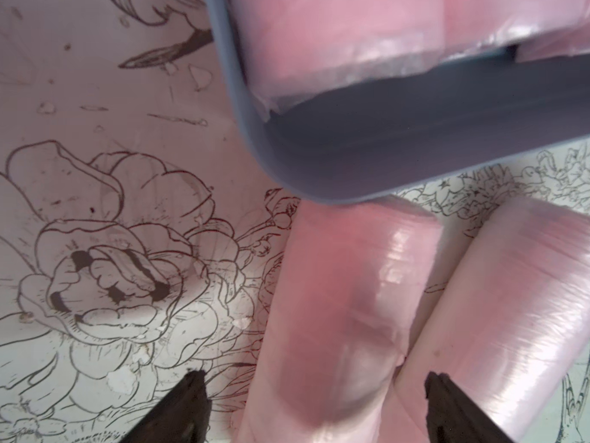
For this image, determine the depth of the spot at (299,320). Roughly is fine. roughly 90 millimetres
The loose roll at (335,312): less than 60 millimetres from camera? Answer "missing" if you can't see it. no
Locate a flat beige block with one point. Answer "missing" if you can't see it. missing
